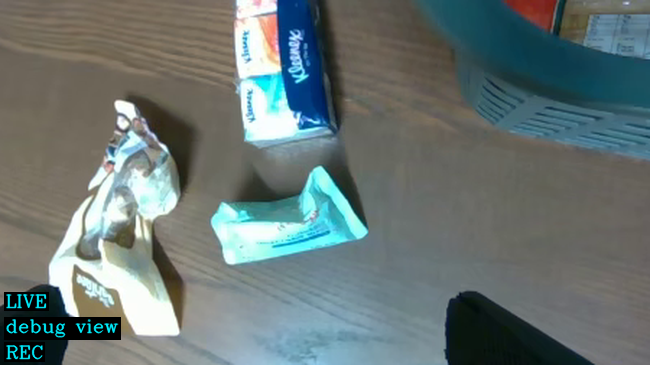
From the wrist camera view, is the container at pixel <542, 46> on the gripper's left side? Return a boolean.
false
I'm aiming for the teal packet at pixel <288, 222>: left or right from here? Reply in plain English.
Compared with the jaws, the teal packet at pixel <288, 222> is off to the right.
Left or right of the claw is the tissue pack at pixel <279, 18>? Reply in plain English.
Measured against the claw, the tissue pack at pixel <279, 18> lies right.
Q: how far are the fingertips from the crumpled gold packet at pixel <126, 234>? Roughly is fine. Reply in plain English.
Straight-line range from the fingertips to the crumpled gold packet at pixel <126, 234>: 37 centimetres.
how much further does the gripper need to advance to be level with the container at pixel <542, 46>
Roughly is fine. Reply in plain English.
The along-axis distance from the fingertips to the container at pixel <542, 46> works out to 7 centimetres.
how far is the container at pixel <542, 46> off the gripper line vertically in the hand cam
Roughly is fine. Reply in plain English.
To line the gripper up with the container at pixel <542, 46> in its own frame, it must move 4 centimetres up.
